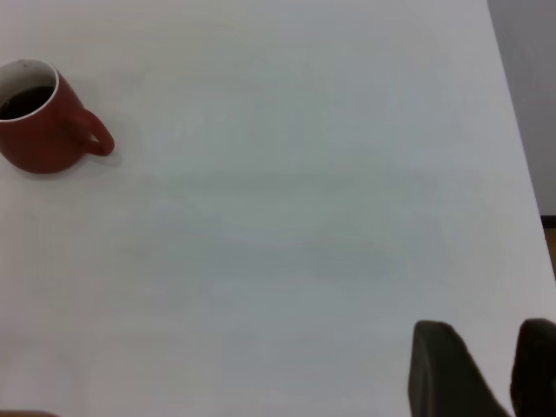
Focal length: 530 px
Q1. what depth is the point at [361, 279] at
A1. Around 19.8 in

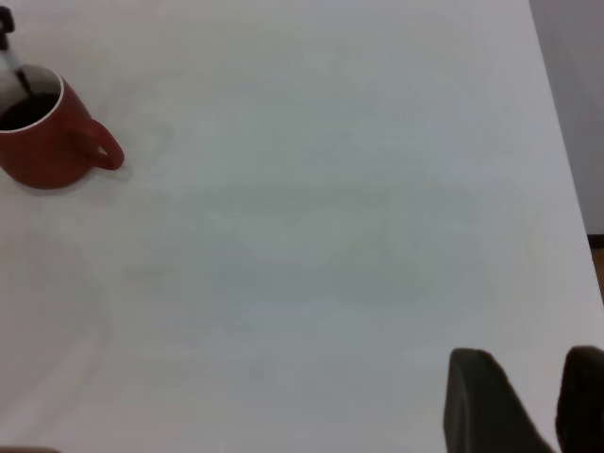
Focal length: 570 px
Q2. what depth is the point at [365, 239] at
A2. Around 21.1 in

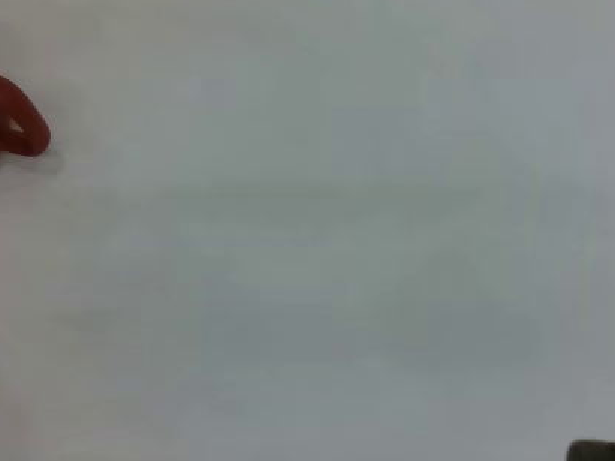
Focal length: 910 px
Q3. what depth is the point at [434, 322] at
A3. Around 20.3 in

